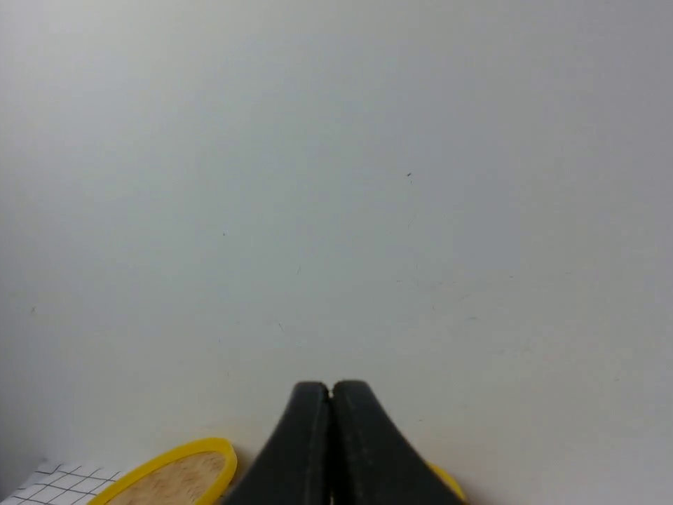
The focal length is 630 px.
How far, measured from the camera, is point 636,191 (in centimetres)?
56.5

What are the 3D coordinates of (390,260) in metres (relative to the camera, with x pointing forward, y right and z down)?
(0.681, 0.058, 0.009)

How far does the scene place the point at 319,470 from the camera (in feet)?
0.279

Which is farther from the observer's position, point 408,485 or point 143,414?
point 143,414

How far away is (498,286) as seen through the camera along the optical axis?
2.096ft

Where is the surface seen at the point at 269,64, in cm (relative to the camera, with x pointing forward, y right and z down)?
(68.1, -7.2, -20.0)

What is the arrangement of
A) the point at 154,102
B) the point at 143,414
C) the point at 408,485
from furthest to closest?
1. the point at 143,414
2. the point at 154,102
3. the point at 408,485

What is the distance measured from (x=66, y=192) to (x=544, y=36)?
633mm

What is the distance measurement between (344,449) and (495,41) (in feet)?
1.812

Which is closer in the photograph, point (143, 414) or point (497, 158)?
point (497, 158)

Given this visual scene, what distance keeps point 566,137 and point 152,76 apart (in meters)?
0.467

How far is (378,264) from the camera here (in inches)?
27.08

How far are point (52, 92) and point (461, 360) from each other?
2.010 feet

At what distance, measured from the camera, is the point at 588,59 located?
0.554 m

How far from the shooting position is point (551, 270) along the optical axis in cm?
61.3

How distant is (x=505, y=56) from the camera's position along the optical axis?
58.1 centimetres

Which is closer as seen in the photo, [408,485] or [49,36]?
[408,485]

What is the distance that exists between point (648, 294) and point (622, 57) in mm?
207

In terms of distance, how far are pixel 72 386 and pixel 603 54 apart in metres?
0.851

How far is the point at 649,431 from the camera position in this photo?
61.7cm

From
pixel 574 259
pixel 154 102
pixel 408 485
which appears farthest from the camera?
pixel 154 102

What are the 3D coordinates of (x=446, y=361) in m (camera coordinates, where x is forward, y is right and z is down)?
(0.686, 0.117, 0.117)

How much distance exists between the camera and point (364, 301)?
708 millimetres
